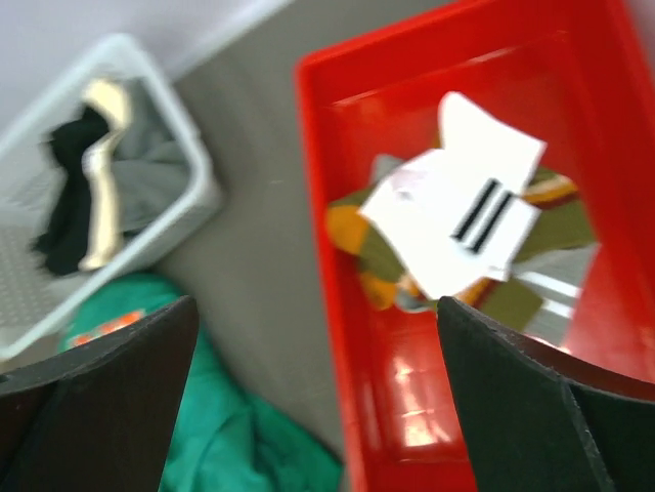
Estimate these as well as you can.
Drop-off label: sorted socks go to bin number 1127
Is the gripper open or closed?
The gripper is open, with a wide gap between its two fingers.
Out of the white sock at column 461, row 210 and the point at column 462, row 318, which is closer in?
point at column 462, row 318
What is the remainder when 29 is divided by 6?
The remainder is 5, because 6 times 4 is 24.
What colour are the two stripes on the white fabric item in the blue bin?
The bin holding the white striped item is red, not blue, and the two stripes are black.
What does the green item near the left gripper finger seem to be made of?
It seems to be made of soft fabric.
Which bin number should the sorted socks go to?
Bin number 1127
